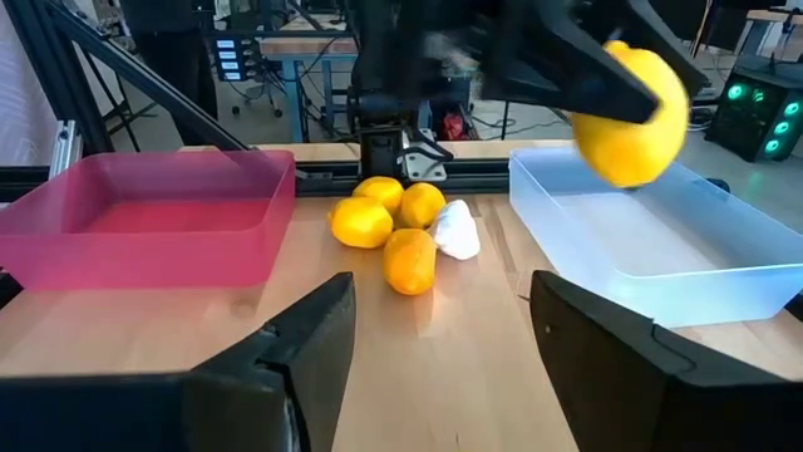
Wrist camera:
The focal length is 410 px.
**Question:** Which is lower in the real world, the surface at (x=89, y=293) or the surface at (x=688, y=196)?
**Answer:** It's the surface at (x=89, y=293).

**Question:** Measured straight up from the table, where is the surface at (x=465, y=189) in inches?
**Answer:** Its height is 0.0 in.

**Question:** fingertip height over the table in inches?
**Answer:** I'd estimate 7.3 in.

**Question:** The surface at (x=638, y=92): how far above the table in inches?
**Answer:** It's 8.5 in up.

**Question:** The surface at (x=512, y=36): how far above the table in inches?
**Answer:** It's 9.2 in up.

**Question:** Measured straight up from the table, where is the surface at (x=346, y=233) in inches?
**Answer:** Its height is 0.9 in.

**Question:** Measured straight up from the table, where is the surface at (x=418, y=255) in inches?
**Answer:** It's 1.5 in up.

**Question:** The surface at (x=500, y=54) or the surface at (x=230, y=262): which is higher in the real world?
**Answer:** The surface at (x=500, y=54) is higher.

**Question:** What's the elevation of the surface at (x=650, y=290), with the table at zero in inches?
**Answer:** It's 1.9 in up.

